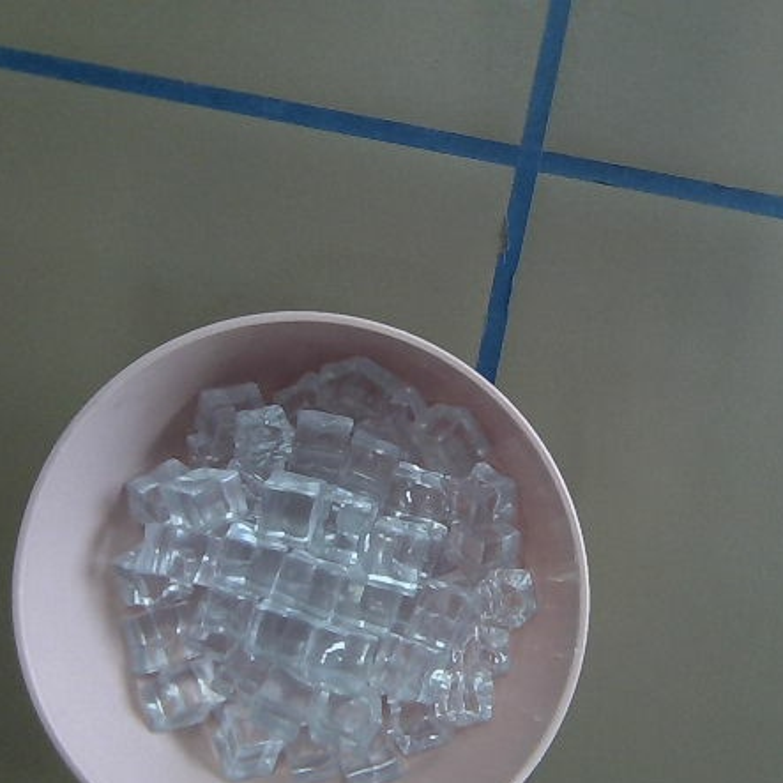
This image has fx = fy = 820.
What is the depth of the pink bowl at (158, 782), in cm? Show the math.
Real size ~ 20.1 cm
Opposite edges: (15, 580), (587, 580)
Size in the image = 587 - 15 = 572 px
Depth = focal length * real size / size in the image = 820 * 20.1 / 572 = 28.8 cm
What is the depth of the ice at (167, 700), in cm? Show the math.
Real size ~ 2.7 cm
Opposite edges: (142, 708), (209, 687)
Size in the image = sqrt((209 - 142)**2 + (708 - 687)**2) = 70 px
Depth = focal length * real size / size in the image = 820 * 2.7 / 70 = 31.6 cm
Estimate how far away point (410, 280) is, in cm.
38.0
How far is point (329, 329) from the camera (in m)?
0.293
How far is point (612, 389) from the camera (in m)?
0.381
